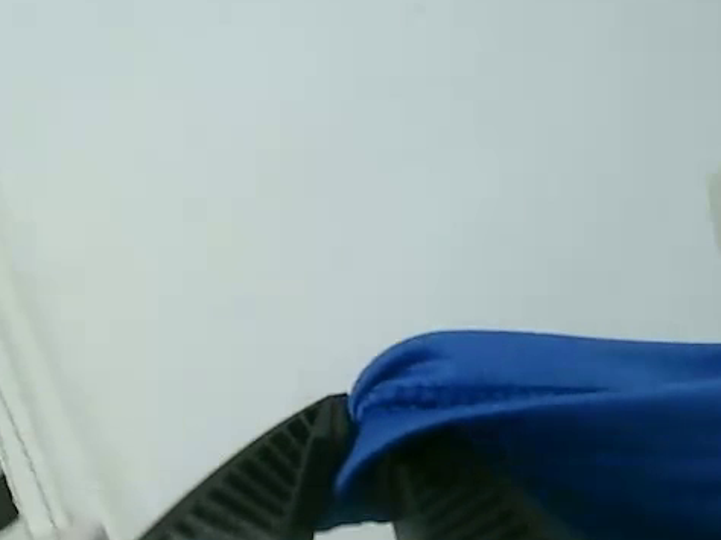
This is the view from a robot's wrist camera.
Query: For this image, determine the depth of the spot at pixel column 178, row 343.
Result: About 21.4 inches from the camera.
Query: What's the depth to the spot at pixel column 63, row 154?
Result: The depth is 21.3 inches.
Query: Tell me how far it is between the spot at pixel column 178, row 343 and the spot at pixel column 63, row 154.
Result: approx 6.6 inches
Query: I need to know: is the spot at pixel column 691, row 12 over 41 inches from the camera?
Result: No
Query: distance from camera to the spot at pixel column 467, row 248?
Result: Looks like 20.5 inches.
Query: i need the depth for the spot at pixel column 554, row 133
Result: Somewhere near 20.0 inches.
Query: what depth is the spot at pixel column 136, row 125 at
Result: Maybe 21.1 inches.
Query: Taking 10 inches as the threshold, is the spot at pixel column 496, row 66 beyond it from the camera?
Result: Yes
